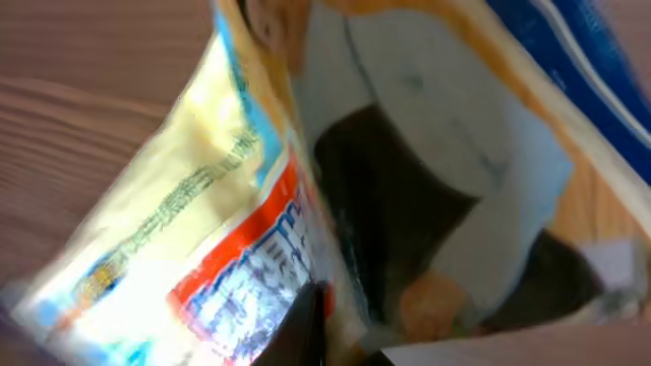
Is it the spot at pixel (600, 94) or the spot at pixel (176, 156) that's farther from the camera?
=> The spot at pixel (176, 156)
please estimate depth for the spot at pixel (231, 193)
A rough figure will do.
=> 0.14 metres
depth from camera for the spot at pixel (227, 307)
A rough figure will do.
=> 0.15 metres
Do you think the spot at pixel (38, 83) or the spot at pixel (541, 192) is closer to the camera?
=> The spot at pixel (541, 192)
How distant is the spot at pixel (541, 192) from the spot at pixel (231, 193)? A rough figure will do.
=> 0.12 metres
